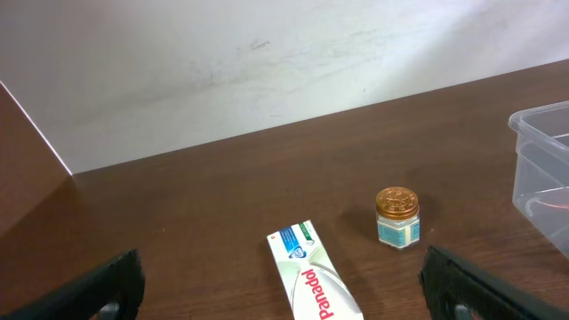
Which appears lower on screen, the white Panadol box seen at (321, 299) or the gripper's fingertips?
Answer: The white Panadol box seen at (321, 299).
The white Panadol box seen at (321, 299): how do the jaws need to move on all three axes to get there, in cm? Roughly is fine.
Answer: 3 centimetres right, 13 centimetres down, 9 centimetres forward.
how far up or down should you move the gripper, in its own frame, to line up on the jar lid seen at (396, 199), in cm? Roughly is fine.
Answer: 8 centimetres down.
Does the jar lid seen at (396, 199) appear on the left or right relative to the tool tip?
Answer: Right.
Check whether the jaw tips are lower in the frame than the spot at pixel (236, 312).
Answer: No.
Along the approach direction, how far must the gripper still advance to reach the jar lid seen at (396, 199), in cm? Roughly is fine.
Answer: About 16 centimetres.
